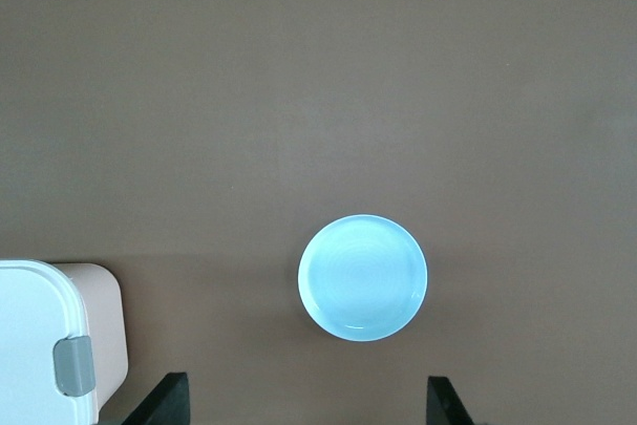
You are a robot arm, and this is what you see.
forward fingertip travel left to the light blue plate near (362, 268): 426 mm
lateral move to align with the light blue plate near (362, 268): right: 50 mm
